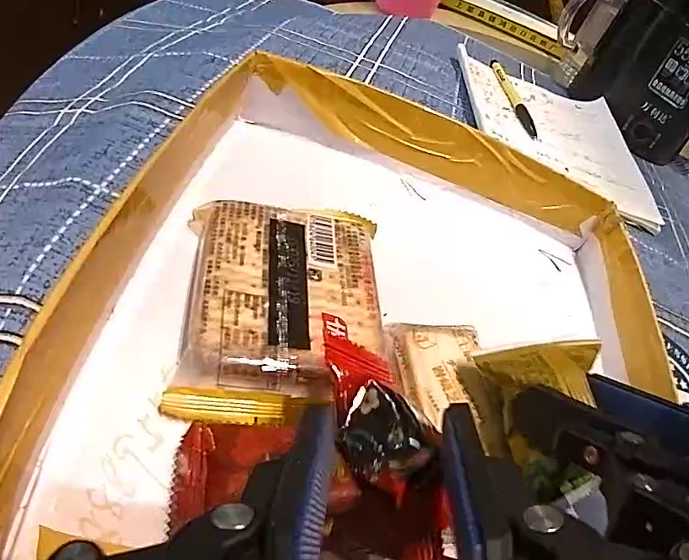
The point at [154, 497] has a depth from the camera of 0.139 m.
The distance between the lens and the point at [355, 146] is 0.280 m.
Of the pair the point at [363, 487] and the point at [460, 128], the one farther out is the point at [460, 128].
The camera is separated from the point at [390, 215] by 0.261 m.
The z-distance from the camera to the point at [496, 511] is 0.079 m.
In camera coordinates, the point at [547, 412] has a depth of 0.152 m.
